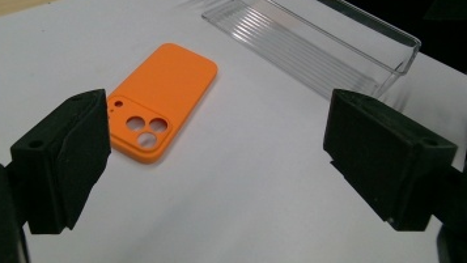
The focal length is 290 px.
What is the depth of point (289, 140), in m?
0.295
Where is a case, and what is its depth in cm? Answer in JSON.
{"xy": [161, 102], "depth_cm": 27.9}
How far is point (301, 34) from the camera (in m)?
0.434
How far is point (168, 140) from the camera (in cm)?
25.3
